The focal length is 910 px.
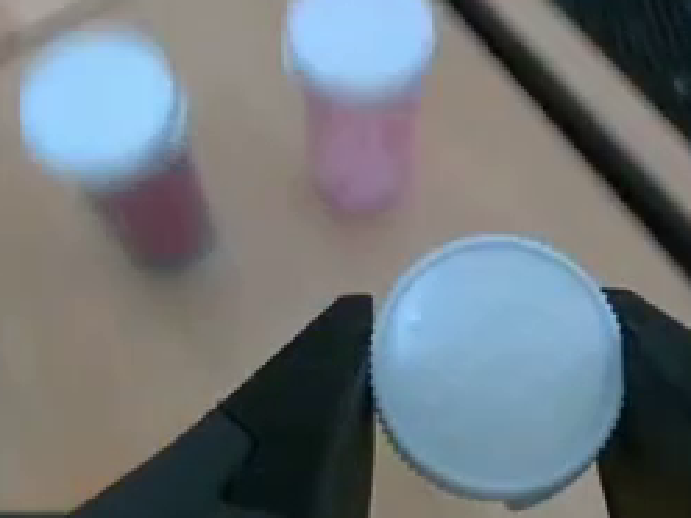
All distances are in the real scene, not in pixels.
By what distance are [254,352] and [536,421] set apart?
0.12m

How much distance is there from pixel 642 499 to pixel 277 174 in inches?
5.56

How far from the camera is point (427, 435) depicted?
88 millimetres

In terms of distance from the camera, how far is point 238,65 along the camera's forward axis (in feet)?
0.73

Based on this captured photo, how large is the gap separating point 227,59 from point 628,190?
0.340 ft

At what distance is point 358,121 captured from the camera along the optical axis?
0.546ft

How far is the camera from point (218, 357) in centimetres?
19.9

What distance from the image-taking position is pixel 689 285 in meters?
0.20

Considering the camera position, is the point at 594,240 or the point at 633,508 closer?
the point at 633,508

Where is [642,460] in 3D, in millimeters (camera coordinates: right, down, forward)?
(28, 19, 86)

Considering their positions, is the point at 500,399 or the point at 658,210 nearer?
the point at 500,399

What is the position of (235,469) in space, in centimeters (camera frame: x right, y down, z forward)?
(-0.8, 1.5, 6.7)

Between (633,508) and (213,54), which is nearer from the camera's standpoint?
(633,508)

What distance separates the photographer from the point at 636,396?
8.5 centimetres

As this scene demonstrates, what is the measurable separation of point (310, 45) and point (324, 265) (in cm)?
6.4

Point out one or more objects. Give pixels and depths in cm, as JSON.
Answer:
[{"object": "white-capped vial", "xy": [500, 369], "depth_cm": 8.9}]

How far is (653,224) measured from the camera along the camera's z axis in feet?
0.68

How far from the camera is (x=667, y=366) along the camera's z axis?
0.270 feet
